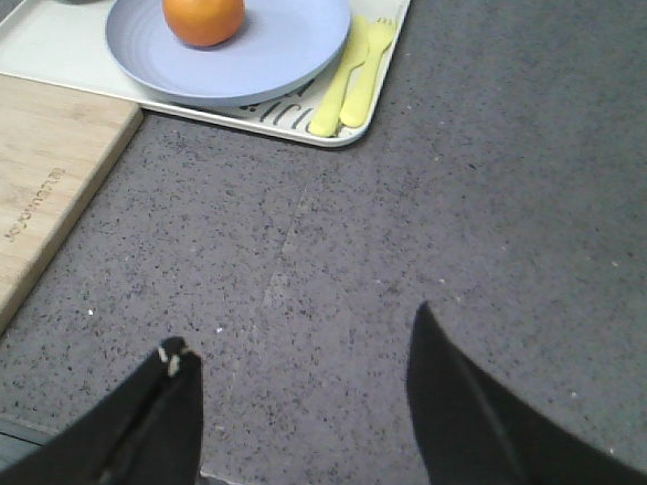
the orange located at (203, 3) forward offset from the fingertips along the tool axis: 41.1 cm.
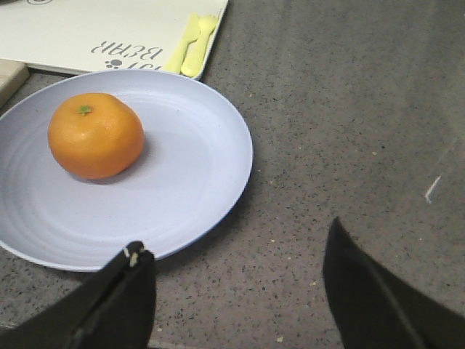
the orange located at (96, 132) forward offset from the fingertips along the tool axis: 17.2 cm.
